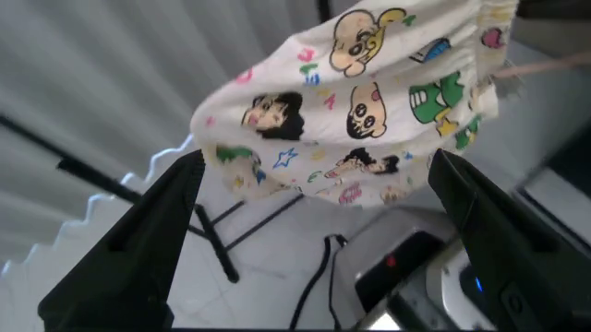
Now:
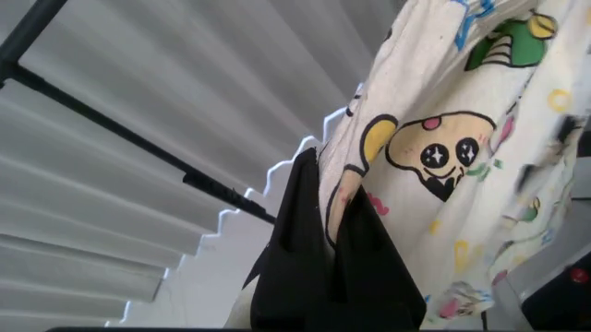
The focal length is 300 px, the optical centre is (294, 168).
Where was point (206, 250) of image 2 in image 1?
[66, 239]
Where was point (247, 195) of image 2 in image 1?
[125, 180]
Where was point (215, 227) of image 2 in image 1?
[83, 213]
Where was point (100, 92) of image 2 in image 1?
out of view
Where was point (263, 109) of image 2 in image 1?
[154, 94]
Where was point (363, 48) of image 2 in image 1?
[261, 53]
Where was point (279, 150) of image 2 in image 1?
[166, 138]
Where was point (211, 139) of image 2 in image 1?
[87, 118]
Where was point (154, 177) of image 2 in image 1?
[2, 153]
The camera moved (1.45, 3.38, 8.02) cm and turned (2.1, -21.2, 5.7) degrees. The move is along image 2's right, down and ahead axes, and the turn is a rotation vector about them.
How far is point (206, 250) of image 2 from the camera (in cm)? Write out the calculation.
Same point in image 1: (66, 239)
Lens distortion: small
Without the rotation = (66, 239) rotated by (-2.1, 21.2, -5.7) degrees = (213, 252)
Parallax in x = 213 - 206 = 7 px, too small to triangulate
Estimated depth ≈ 165.1 cm
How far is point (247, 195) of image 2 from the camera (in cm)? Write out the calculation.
Same point in image 1: (125, 180)
Lens distortion: small
Without the rotation = (125, 180) rotated by (-2.1, 21.2, -5.7) degrees = (253, 199)
Parallax in x = 253 - 247 = 6 px, too small to triangulate
Estimated depth ≈ 162.5 cm
